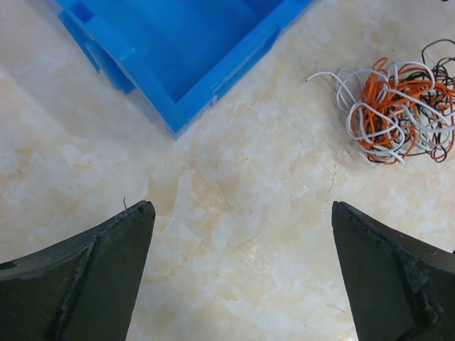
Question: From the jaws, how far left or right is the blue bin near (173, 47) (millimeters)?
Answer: left by 60

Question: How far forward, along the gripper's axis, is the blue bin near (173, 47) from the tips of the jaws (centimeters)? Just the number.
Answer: 17.1

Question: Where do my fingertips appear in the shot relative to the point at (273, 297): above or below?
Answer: above

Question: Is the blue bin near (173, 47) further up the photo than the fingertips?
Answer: yes

